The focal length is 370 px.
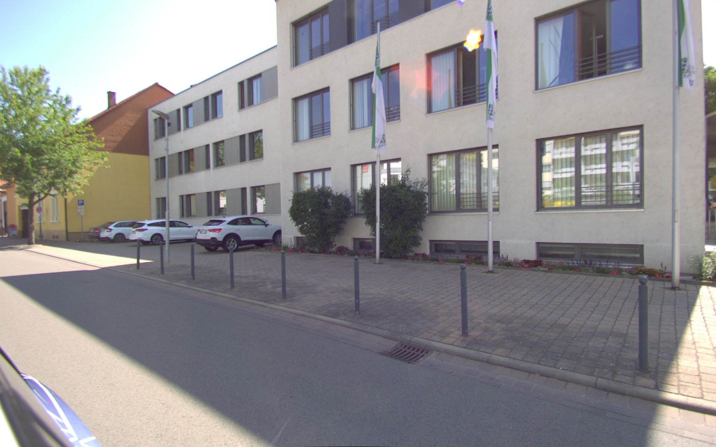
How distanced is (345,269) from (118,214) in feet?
91.0

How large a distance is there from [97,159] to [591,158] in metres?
27.8

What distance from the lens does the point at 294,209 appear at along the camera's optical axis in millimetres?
13762

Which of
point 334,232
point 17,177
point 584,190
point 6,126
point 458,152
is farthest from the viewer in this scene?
point 6,126

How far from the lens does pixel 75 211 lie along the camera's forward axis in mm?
28407

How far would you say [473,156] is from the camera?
38.8 ft

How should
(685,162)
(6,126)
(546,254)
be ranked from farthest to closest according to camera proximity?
(6,126) → (546,254) → (685,162)

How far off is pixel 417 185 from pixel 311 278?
456cm

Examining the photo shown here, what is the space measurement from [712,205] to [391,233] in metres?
7.43

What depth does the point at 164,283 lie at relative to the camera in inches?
364

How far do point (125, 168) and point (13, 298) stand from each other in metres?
27.0

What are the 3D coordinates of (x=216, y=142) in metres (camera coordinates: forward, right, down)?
(25.40, -9.30, -5.28)

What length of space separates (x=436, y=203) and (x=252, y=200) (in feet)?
45.5

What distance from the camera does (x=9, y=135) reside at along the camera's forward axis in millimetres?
23331

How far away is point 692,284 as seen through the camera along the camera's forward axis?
22.9 feet

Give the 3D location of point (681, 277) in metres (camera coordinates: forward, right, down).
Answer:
(7.41, 6.56, 1.08)

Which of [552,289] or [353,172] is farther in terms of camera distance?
[353,172]

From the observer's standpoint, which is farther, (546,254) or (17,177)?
(17,177)

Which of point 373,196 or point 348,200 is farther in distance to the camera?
point 348,200

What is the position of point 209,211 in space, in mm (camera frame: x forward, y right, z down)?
(26617, -10230, -790)

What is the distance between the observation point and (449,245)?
511 inches

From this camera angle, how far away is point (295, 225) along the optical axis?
54.3 feet

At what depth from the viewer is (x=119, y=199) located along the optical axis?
101ft
